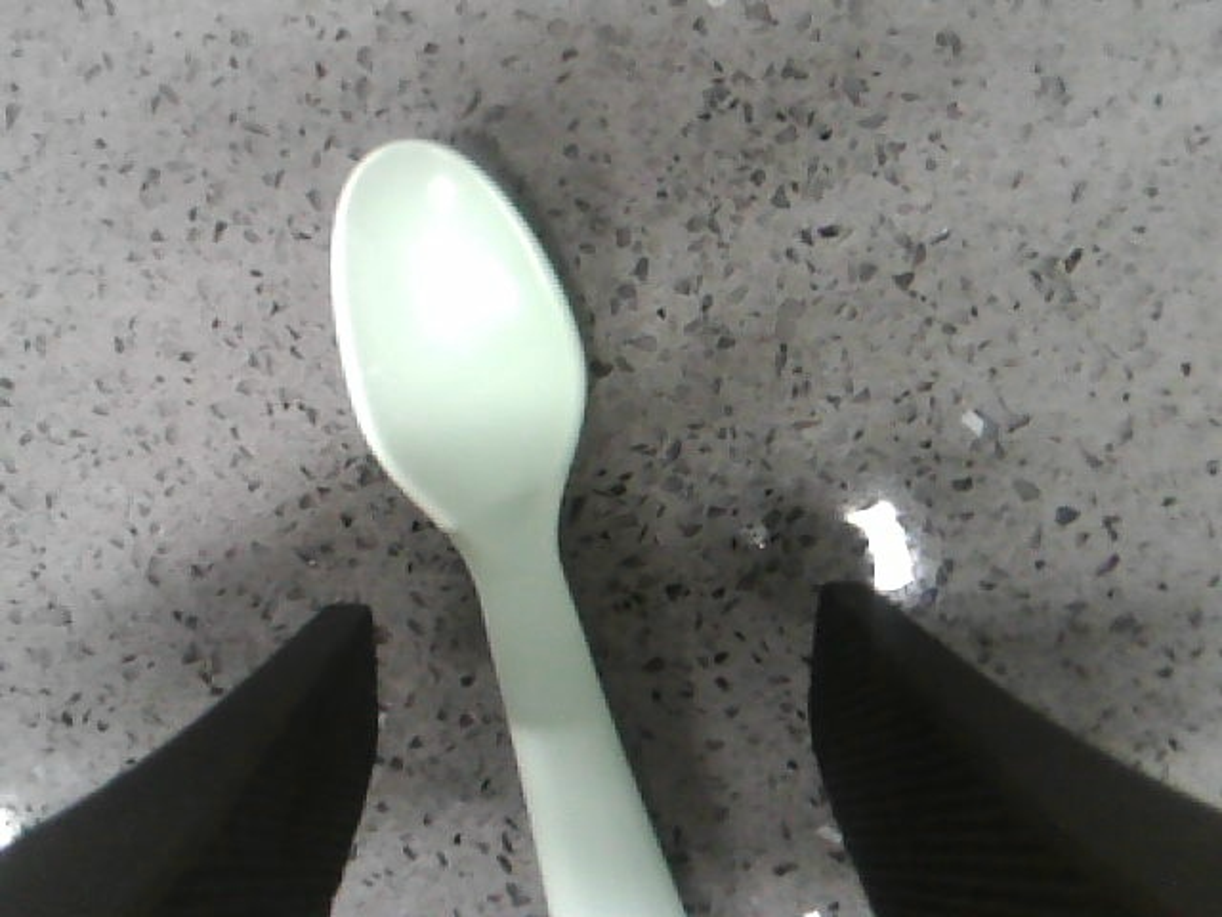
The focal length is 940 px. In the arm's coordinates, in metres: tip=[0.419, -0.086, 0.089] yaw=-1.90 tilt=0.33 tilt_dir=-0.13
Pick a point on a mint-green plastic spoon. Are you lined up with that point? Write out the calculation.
Mint-green plastic spoon: at (461, 344)
Where the gripper would land: (596, 607)
Error right in the picture ~ -0.020 m
Error up in the picture ~ 0.040 m
Picture right, in the arm's axes = (cos(yaw), sin(yaw)) = (cos(-1.90), sin(-1.90)) = (-0.323, -0.946)
Picture up, in the arm's axes = (-sin(yaw), cos(yaw)) = (0.946, -0.323)
Move = error right * picture right + error up * picture up = -0.020 * (-0.323, -0.946) + 0.040 * (0.946, -0.323) = (0.044, 0.006) m
Target = tip + move = (0.419, -0.086) + (0.044, 0.006) = (0.463, -0.080) m
Distance to move = sqrt(0.044**2 + 0.006**2) = 0.044 m
Lined up (within 0.02 m)? 0.044 >= 0.02, so no
